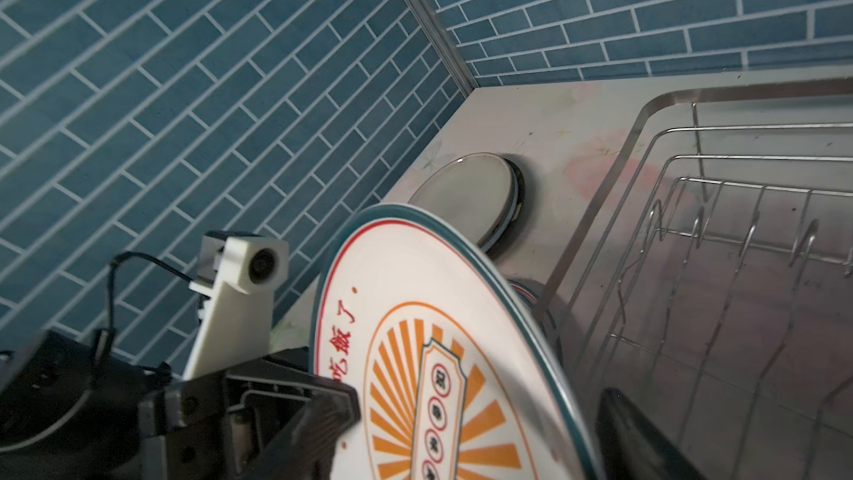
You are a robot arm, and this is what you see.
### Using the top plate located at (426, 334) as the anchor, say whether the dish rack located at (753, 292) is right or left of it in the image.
Right.

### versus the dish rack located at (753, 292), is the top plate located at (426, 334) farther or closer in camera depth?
Closer.

